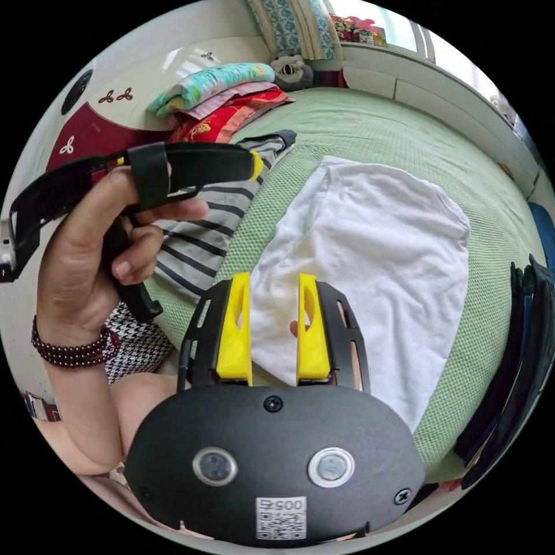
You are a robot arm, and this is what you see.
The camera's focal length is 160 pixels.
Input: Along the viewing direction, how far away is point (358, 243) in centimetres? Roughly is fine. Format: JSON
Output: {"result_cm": 22}
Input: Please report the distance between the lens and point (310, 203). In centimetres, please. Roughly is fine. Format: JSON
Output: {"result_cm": 25}
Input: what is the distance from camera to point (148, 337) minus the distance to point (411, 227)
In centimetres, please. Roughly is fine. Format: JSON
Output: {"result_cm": 36}
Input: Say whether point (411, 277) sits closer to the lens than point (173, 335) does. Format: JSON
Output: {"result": true}
